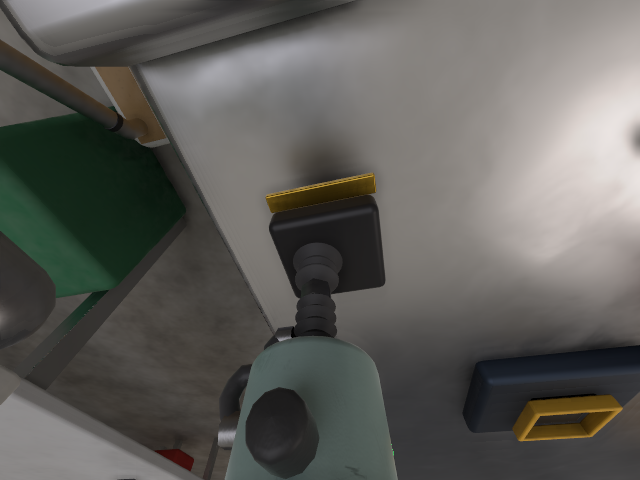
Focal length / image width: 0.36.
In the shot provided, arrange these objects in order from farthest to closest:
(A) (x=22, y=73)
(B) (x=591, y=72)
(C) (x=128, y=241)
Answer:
(C) (x=128, y=241) > (A) (x=22, y=73) > (B) (x=591, y=72)

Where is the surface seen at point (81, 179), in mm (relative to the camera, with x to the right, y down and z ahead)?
(-657, -167, 683)

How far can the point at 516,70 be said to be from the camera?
0.13 meters

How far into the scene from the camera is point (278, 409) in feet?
0.15

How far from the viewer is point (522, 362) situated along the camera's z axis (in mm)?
271

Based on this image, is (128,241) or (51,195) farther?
(128,241)

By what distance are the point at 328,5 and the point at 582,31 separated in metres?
0.12

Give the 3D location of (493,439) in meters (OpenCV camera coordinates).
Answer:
(0.295, 0.339, 0.422)

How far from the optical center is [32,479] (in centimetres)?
87.1

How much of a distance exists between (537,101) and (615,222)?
120 millimetres

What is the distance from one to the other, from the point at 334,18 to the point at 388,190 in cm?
9.4

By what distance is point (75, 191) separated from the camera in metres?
0.66

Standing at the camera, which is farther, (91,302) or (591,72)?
(91,302)

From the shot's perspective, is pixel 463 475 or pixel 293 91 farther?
pixel 463 475

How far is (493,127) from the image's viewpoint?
0.14m

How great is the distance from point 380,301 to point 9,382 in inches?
8.99

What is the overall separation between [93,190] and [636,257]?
1047 mm

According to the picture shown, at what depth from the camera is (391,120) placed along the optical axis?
140mm

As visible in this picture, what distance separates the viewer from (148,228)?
0.88 metres

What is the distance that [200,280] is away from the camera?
4.559ft

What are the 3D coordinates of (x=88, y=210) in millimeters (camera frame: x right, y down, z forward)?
(-642, -82, 687)

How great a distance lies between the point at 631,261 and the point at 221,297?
1553 mm

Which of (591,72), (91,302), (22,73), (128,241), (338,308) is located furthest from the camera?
(128,241)
